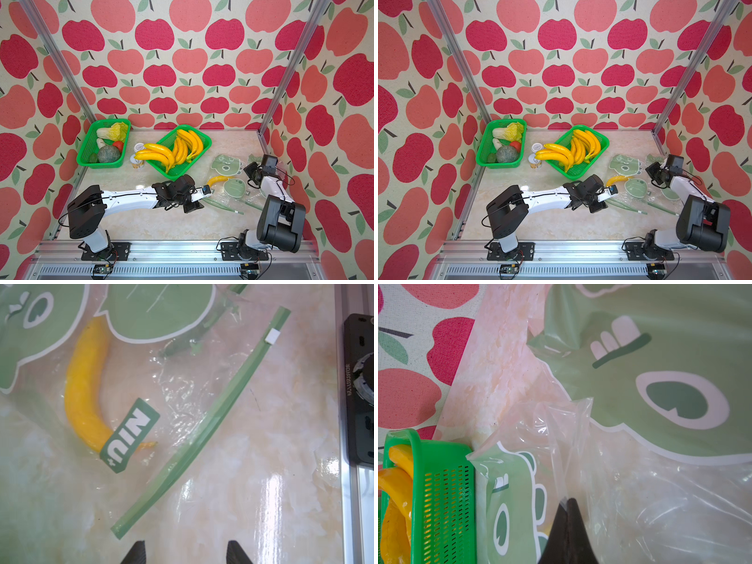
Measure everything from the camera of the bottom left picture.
Q: Can you tell me the distance from the gripper's fingers to the banana at column 85, row 392? In mm, please.
A: around 192 mm
